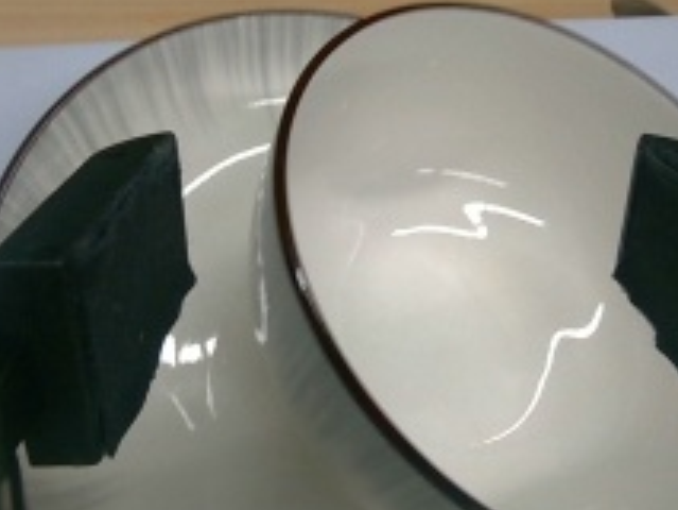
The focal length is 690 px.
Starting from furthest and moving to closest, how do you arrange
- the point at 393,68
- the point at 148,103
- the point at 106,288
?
the point at 148,103 → the point at 393,68 → the point at 106,288

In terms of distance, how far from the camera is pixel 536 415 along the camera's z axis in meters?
0.175

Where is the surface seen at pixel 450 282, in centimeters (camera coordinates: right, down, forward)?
(3.1, 0.7, 19.0)

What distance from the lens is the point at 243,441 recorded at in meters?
0.158

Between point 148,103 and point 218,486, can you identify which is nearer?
point 218,486

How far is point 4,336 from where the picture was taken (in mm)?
77

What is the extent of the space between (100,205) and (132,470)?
7.5 centimetres

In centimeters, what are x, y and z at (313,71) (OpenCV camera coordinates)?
(-0.4, -3.3, 12.2)

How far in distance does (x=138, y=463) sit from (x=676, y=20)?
1.063 ft

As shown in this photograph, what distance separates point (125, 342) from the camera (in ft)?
0.290

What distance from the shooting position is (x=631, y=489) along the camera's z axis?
0.453 feet

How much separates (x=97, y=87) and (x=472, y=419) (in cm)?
12.1

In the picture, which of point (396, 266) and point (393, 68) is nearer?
point (393, 68)

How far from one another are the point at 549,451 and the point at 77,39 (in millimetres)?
195

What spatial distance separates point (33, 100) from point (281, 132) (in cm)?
12.1

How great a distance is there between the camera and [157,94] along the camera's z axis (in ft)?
0.571

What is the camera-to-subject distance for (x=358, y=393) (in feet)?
0.316

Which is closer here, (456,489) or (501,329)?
(456,489)

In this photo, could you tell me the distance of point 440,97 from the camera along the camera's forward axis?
0.532ft

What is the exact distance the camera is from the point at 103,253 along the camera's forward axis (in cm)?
7.9

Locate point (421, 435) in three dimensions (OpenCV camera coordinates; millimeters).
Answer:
(20, 43, 171)

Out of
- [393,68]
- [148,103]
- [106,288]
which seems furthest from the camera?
[148,103]

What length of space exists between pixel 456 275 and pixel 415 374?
30 mm
